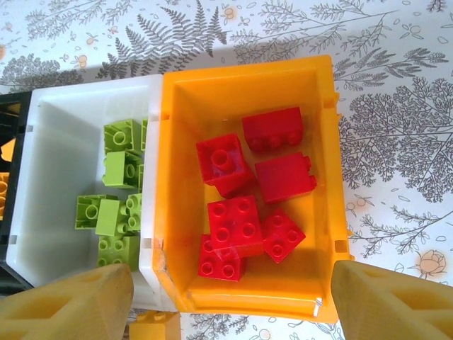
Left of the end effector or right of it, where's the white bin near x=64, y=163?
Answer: The white bin near x=64, y=163 lies to the gripper's left.
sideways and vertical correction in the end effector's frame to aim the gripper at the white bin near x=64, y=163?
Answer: To center the white bin near x=64, y=163 on the tool axis, the gripper moves 15 cm to the left and 3 cm down.
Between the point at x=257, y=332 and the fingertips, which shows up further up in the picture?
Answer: In the picture, the fingertips appear further up.
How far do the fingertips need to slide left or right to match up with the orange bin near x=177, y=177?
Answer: The TCP must translate sideways to align with the orange bin near x=177, y=177, by 4 cm to the left.
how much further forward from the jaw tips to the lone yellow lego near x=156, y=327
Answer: The remaining forward travel before the fingers are even with the lone yellow lego near x=156, y=327 is 8 cm.
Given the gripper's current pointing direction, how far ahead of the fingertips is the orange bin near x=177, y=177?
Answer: Moving straight along its axis, the tool tip reaches the level of the orange bin near x=177, y=177 after 11 cm.
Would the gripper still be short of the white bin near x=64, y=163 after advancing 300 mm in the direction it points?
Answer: No
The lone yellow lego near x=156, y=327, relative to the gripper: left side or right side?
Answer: In the photo, the lone yellow lego near x=156, y=327 is found to the left of the gripper.
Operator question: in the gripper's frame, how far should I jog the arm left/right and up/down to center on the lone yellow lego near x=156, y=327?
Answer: Aligning the claw with the lone yellow lego near x=156, y=327 in gripper coordinates takes 6 cm to the left and 13 cm down.
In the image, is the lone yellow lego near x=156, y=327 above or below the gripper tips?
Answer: In the image, the lone yellow lego near x=156, y=327 is below the gripper tips.
